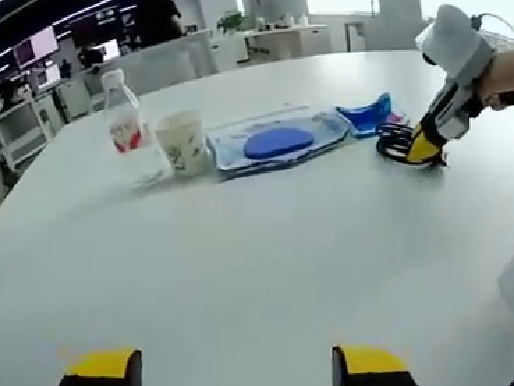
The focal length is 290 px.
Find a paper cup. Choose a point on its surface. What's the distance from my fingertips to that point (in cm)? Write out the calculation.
Where the fingertips would meet: pixel (231, 335), depth: about 12.4 cm
Paper cup: pixel (178, 130), depth: about 36.7 cm
Forward = object depth - fingertip depth = 36.7 - 12.4 = 24.3 cm
Right of the fingertips: about -7.4 cm
Down from the fingertips: about -17.0 cm
Distance = sqrt(forward^2 + right^2 + down^2) = sqrt(24.3^2 + (-7.4)^2 + (-17.0)^2) = 30.6 cm
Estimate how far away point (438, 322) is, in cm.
17.7
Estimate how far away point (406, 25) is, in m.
2.027
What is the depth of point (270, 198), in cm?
33.9
